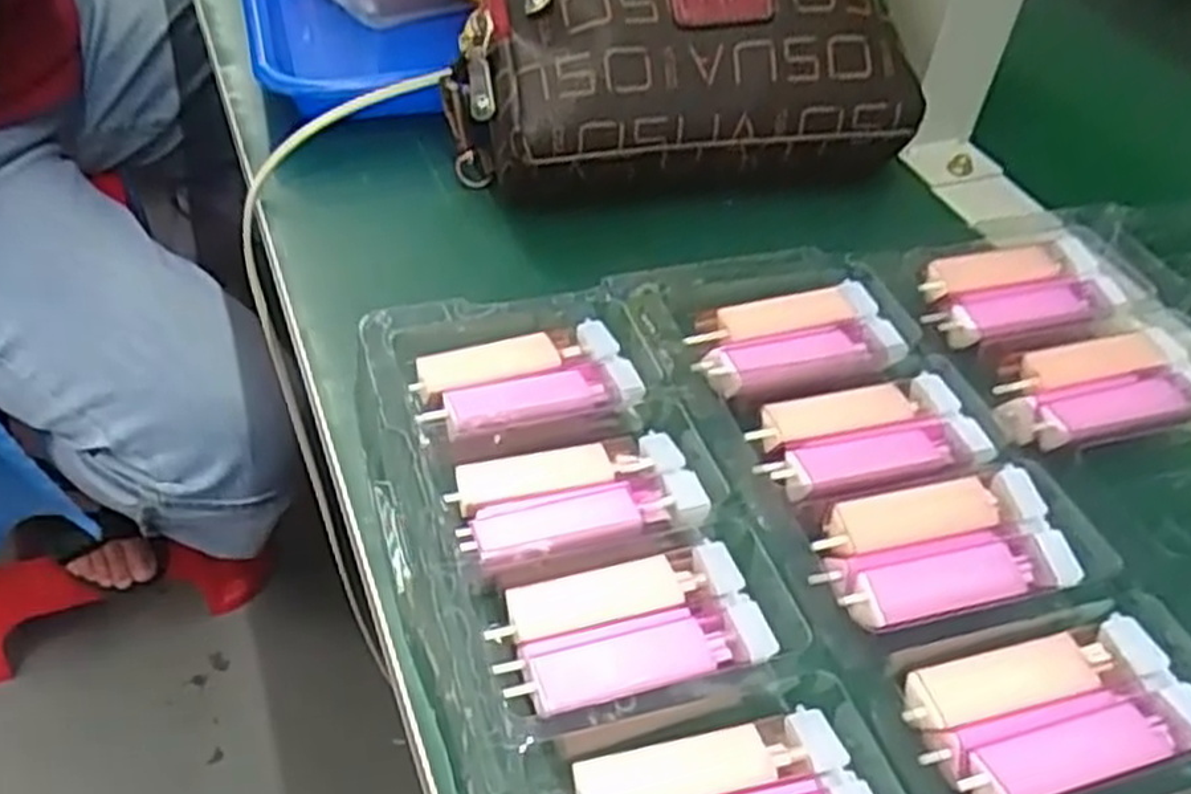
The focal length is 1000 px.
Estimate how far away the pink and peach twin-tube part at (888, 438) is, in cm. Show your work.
Opposite edges: (755, 470), (979, 424)
True size ~ 7.5 cm
Apparent size = sqrt((979 - 755)**2 + (470 - 424)**2) = 229 px
Distance from the camera = focal length * true size / apparent size = 1000 * 7.5 / 229 = 32.8 cm
